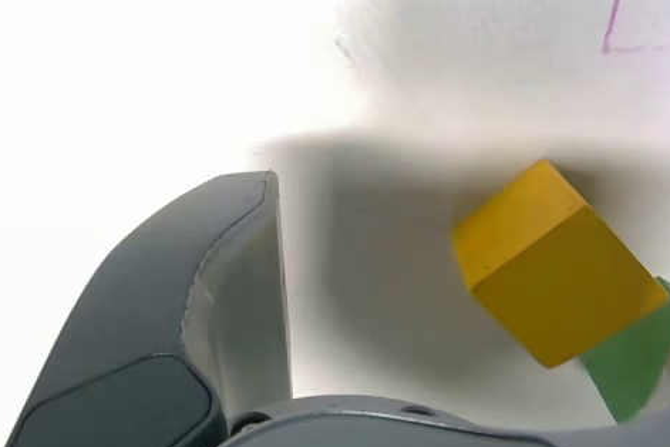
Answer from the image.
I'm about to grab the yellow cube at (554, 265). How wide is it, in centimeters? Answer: 5.3 cm.
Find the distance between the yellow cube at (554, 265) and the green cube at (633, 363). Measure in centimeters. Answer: 6.3 cm.
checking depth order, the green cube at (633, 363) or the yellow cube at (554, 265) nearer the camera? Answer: The yellow cube.
